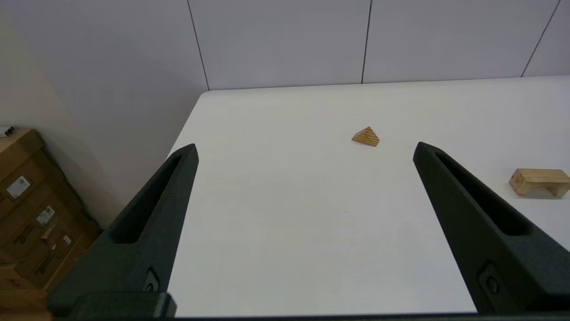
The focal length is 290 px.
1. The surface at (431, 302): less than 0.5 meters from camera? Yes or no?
yes
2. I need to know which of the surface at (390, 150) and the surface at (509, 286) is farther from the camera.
The surface at (390, 150) lies farther out.
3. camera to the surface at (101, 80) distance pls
It's about 0.712 meters away.
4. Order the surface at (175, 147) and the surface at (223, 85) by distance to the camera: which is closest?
the surface at (175, 147)
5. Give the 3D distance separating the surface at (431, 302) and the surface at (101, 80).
~0.825 meters
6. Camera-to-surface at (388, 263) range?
I'd estimate 0.351 meters.
